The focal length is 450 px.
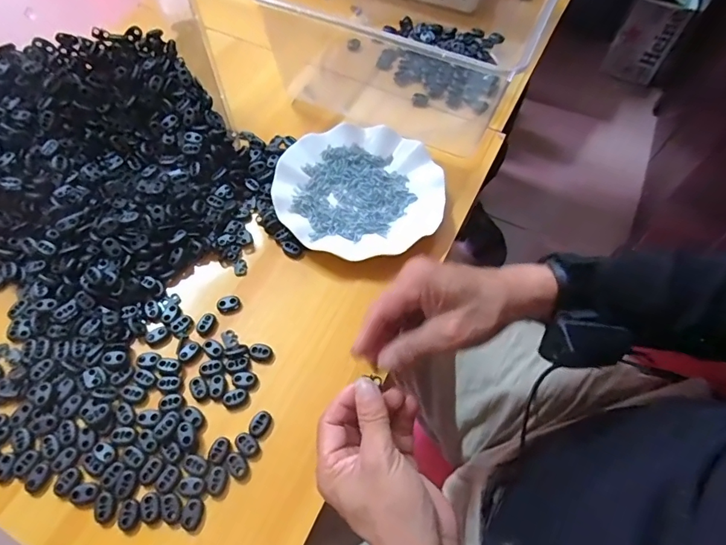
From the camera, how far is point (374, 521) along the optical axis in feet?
0.943

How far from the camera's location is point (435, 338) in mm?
320

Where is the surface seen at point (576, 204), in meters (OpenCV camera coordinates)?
(0.567, -0.181, 1.199)

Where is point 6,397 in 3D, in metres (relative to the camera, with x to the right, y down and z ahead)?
(-0.305, 0.107, 0.379)

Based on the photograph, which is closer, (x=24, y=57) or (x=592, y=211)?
(x=24, y=57)

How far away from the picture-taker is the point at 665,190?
1218 millimetres

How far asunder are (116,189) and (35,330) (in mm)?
157

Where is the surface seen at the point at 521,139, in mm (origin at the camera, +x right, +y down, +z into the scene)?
(461, -388, 1312)

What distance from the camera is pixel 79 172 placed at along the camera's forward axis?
0.471 metres

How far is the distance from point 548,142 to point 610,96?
42.9 cm

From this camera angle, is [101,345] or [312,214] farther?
[312,214]

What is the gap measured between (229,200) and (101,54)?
0.747ft

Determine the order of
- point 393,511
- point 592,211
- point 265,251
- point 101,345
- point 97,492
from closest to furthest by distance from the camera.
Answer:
point 393,511 < point 97,492 < point 101,345 < point 265,251 < point 592,211

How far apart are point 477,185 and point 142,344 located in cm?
40.0

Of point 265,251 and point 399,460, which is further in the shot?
point 265,251

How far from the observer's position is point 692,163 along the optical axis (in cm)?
117.5

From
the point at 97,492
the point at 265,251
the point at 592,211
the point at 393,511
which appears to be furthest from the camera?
the point at 592,211

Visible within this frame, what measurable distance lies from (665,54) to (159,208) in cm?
157.3

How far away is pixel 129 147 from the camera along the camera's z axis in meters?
0.503

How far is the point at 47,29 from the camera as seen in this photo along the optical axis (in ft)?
1.578

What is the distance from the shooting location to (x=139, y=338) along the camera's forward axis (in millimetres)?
411

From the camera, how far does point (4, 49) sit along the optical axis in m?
0.469
